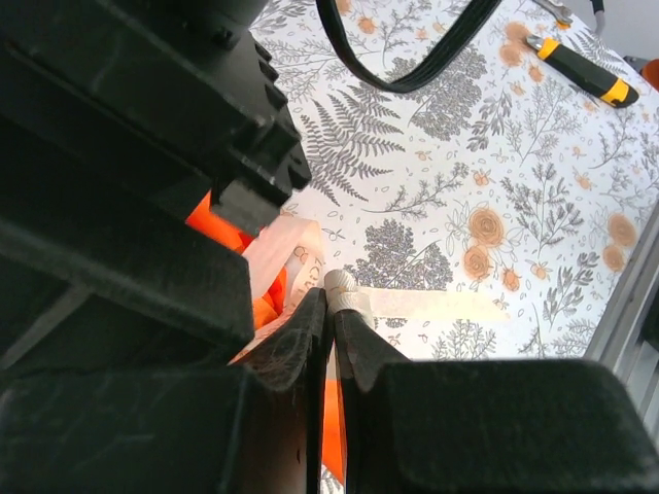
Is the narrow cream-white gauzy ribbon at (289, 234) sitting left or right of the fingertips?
left
